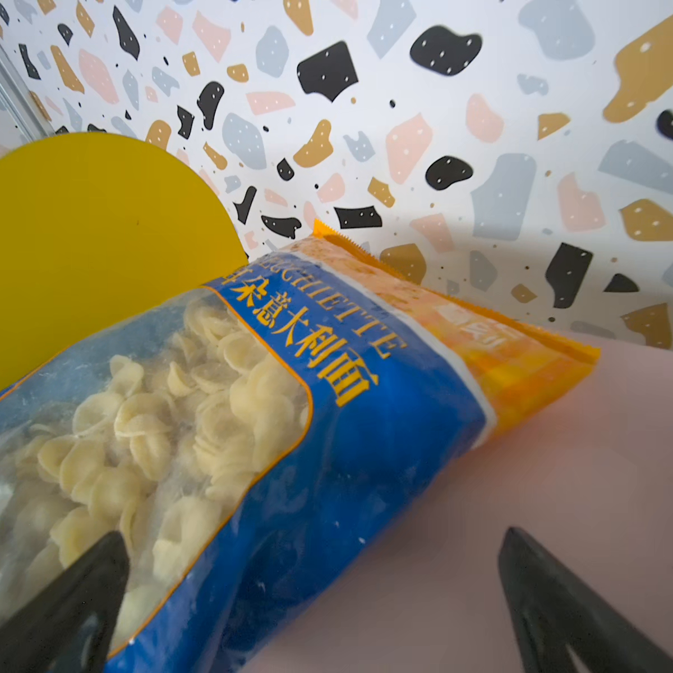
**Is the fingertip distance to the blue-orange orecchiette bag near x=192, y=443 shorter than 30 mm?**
nope

